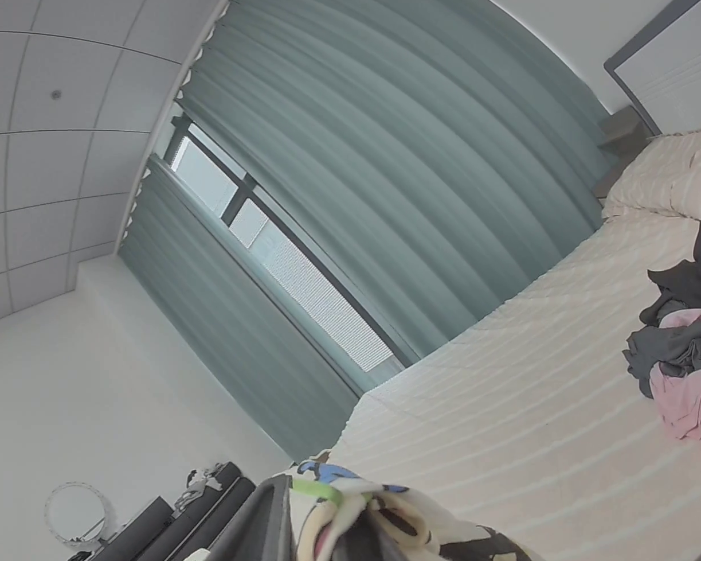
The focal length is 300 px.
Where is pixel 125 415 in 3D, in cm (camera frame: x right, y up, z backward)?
(-190.0, -111.6, -190.1)

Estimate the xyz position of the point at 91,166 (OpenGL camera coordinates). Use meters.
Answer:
(-1.887, 0.955, -1.677)

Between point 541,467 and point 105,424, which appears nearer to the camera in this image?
point 541,467

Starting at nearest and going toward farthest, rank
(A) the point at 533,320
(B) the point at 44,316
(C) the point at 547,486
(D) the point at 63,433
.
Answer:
(C) the point at 547,486 → (A) the point at 533,320 → (D) the point at 63,433 → (B) the point at 44,316

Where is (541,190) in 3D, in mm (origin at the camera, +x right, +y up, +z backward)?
(972, 468, -1400)

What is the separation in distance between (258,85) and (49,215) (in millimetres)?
1851

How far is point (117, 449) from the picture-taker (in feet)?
5.515

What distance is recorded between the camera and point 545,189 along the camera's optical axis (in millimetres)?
1390

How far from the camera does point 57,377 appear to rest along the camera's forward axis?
65.65 inches

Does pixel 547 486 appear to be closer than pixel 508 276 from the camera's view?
Yes

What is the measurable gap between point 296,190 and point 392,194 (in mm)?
589

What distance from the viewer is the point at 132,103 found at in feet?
5.344

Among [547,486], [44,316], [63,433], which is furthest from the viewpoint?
[44,316]

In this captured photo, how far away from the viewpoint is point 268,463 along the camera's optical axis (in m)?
2.281

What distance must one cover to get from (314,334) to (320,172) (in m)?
1.042

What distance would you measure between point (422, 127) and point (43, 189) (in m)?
2.499

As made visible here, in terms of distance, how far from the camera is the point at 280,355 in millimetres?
2166

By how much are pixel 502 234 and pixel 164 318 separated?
283.4 cm

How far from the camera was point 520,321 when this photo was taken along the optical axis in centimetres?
104.1

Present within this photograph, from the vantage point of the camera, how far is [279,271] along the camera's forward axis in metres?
2.105

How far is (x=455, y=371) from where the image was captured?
110.3 centimetres

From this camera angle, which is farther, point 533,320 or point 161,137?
point 161,137

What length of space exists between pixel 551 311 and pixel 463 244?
725 mm
